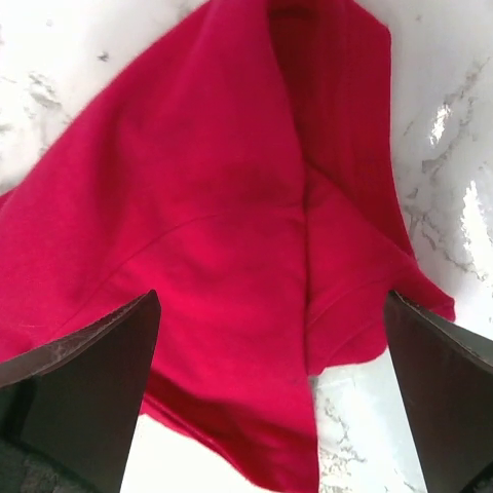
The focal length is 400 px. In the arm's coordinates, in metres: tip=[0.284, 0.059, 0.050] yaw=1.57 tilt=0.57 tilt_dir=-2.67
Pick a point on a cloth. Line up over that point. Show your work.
Cloth: at (221, 182)
Going straight down, the gripper lands at: (289, 271)
Gap right in the image ≈ -0.027 m
Gap up in the image ≈ 0.039 m
Image right, in the arm's axes = (cos(yaw), sin(yaw)) = (cos(1.57), sin(1.57)) = (0.001, 1.000)
Image up, in the arm's axes = (-sin(yaw), cos(yaw)) = (-1.000, 0.001)
Move = gap right × image right + gap up × image up = -0.027 × (0.001, 1.000) + 0.039 × (-1.000, 0.001) = (-0.039, -0.027) m
Target = tip + move = (0.284, 0.059) + (-0.039, -0.027) = (0.245, 0.032) m
Distance to move = √((-0.039)² + (-0.027)²) = 0.047 m
Lined up before the move (within 0.02 m)? 0.047 ≥ 0.02, so no
